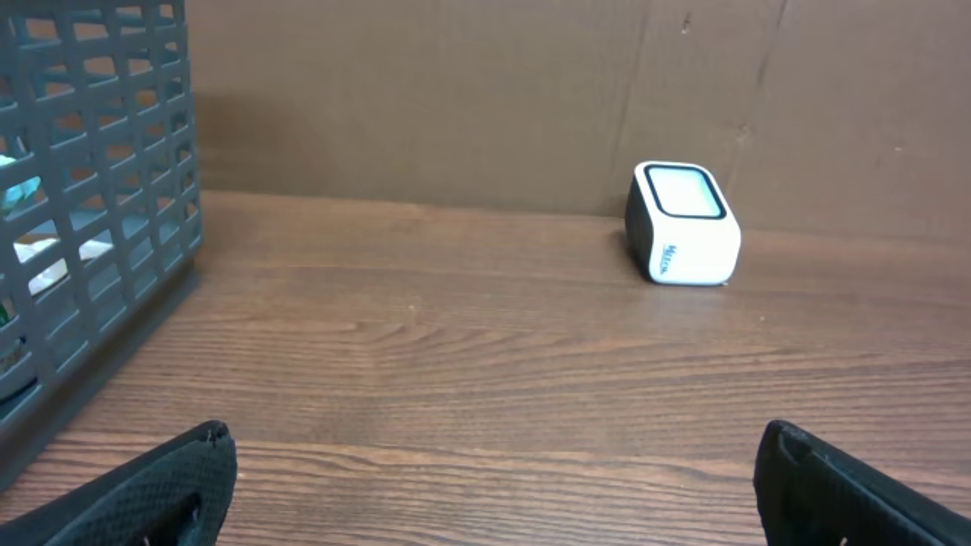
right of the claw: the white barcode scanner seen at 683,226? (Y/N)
Y
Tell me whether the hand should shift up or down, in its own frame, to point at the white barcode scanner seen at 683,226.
down
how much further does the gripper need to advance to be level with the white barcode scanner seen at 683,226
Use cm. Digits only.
36.8
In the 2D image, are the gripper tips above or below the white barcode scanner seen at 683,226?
below
